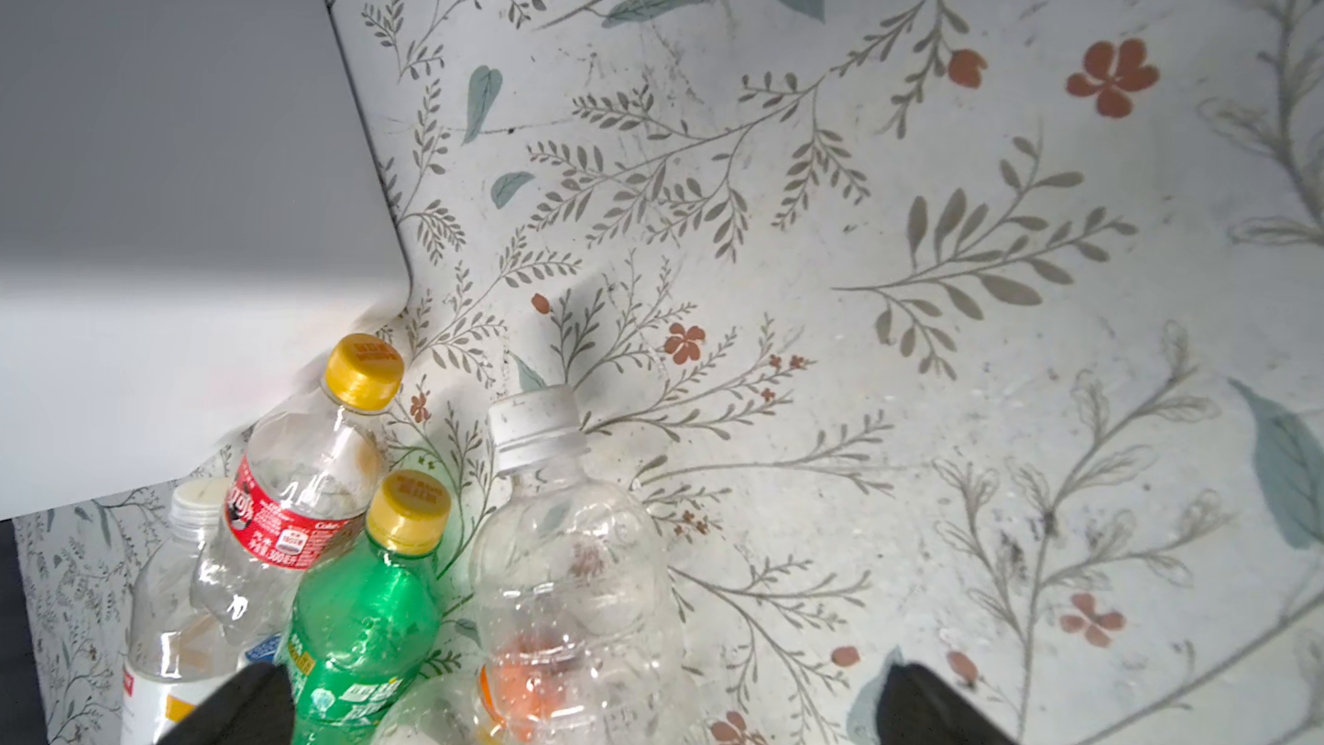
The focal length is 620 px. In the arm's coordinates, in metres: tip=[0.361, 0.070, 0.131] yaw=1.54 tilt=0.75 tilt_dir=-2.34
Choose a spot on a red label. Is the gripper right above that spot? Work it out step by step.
Red label: at (279, 536)
Spot straight below the gripper: (799, 520)
Offset right in the picture ≈ -0.202 m
Offset up in the picture ≈ -0.023 m
Picture right, in the arm's axes = (cos(yaw), sin(yaw)) = (cos(1.54), sin(1.54)) = (0.031, 1.000)
Picture up, in the arm's axes = (-sin(yaw), cos(yaw)) = (-1.000, 0.031)
Move = offset right × picture right + offset up × picture up = -0.202 × (0.031, 1.000) + (-0.023) × (-1.000, 0.031) = (0.017, -0.203) m
New position = tip + move = (0.361, 0.070) + (0.017, -0.203) = (0.378, -0.133) m
Distance to move = √(0.017² + (-0.203)²) = 0.204 m
Lined up (within 0.02 m)? 0.204 ≥ 0.02, so no
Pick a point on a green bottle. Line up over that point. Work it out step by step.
Green bottle: at (365, 624)
Spot straight below the gripper: (799, 520)
Offset right in the picture ≈ -0.155 m
Offset up in the picture ≈ -0.050 m
Picture right, in the arm's axes = (cos(yaw), sin(yaw)) = (cos(1.54), sin(1.54)) = (0.031, 1.000)
Picture up, in the arm's axes = (-sin(yaw), cos(yaw)) = (-1.000, 0.031)
Move = offset right × picture right + offset up × picture up = -0.155 × (0.031, 1.000) + (-0.050) × (-1.000, 0.031) = (0.045, -0.157) m
New position = tip + move = (0.361, 0.070) + (0.045, -0.157) = (0.406, -0.087) m
Distance to move = √(0.045² + (-0.157)²) = 0.163 m
Lined up before moving (within 0.02 m)? 0.163 ≥ 0.02, so no
